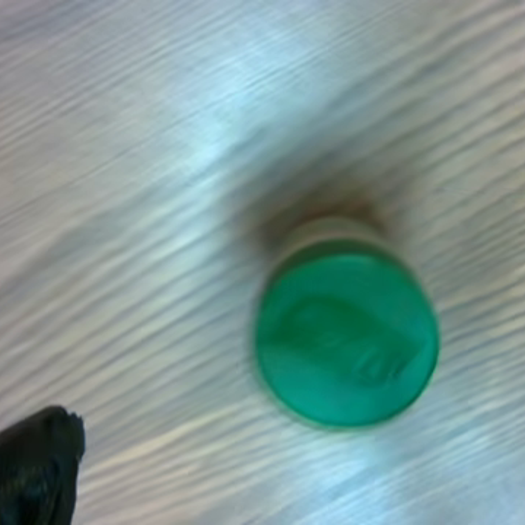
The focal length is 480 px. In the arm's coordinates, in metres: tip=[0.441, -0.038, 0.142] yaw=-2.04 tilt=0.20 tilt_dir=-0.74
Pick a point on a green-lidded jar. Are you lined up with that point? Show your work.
Green-lidded jar: pixel (346, 334)
Going straight down, the gripper lands at: (314, 318)
Gap right in the picture ~ 0.011 m
Gap up in the picture ~ -0.006 m
Picture right, in the arm's axes = (cos(yaw), sin(yaw)) = (cos(-2.04), sin(-2.04)) = (-0.452, -0.892)
Picture up, in the arm's axes = (-sin(yaw), cos(yaw)) = (0.892, -0.452)
Move = gap right * picture right + gap up * picture up = 0.011 * (-0.452, -0.892) + (-0.006) * (0.892, -0.452) = (-0.010, -0.007) m
New position = tip + move = (0.441, -0.038) + (-0.010, -0.007) = (0.431, -0.045) m
Distance to move = sqrt((-0.010)**2 + (-0.007)**2) = 0.012 m
Lined up (within 0.02 m)? 0.012 < 0.02, so yes
